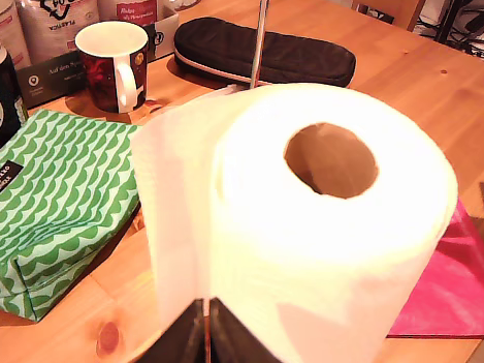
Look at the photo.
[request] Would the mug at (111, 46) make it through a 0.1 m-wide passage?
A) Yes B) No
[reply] A)
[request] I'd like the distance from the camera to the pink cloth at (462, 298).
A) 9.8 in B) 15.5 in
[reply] B)
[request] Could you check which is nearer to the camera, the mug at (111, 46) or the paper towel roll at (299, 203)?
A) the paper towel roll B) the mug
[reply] A)
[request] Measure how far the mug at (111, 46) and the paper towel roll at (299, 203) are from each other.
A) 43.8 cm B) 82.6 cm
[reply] A)
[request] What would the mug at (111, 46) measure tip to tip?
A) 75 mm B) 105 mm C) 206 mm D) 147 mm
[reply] B)
